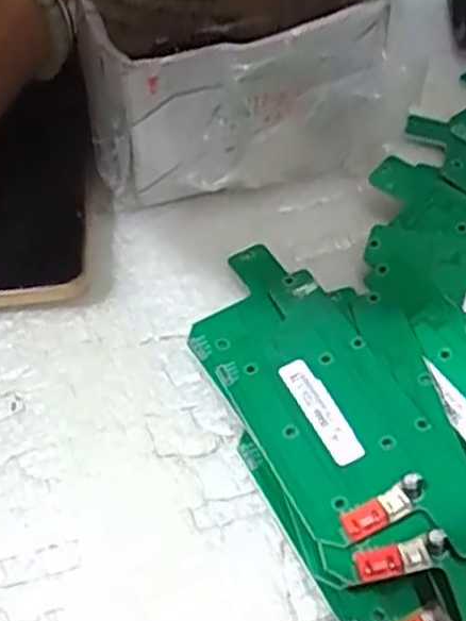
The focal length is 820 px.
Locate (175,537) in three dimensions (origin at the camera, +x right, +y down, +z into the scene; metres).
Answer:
(-0.020, 0.080, 0.284)

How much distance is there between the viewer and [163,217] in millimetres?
375

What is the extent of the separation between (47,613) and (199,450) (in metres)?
0.08

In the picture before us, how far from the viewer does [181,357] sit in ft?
1.08

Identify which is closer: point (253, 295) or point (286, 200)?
point (253, 295)

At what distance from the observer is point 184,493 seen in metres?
0.29

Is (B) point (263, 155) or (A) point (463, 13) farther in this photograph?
(A) point (463, 13)

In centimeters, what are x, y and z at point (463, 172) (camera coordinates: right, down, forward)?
(10.5, -6.2, 37.5)

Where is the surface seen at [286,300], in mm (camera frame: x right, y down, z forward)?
(22, -4, 335)

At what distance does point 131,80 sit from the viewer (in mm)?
328

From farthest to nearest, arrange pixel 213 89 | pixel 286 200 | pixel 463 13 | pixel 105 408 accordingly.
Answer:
1. pixel 463 13
2. pixel 286 200
3. pixel 213 89
4. pixel 105 408

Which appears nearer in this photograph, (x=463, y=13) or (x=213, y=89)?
(x=213, y=89)

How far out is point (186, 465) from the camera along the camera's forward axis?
0.987ft

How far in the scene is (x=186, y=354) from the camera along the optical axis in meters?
0.33

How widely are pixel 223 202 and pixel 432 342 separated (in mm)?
121

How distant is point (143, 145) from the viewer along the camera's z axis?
34.9 cm

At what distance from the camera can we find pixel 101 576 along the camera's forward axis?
0.28 m

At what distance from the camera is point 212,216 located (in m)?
0.38

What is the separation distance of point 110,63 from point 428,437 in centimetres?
19.1

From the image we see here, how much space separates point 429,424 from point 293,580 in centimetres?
7.1

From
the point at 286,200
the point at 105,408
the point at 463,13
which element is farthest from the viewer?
the point at 463,13

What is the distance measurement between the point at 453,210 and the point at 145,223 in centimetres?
13.6

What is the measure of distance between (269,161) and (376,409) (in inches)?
5.38
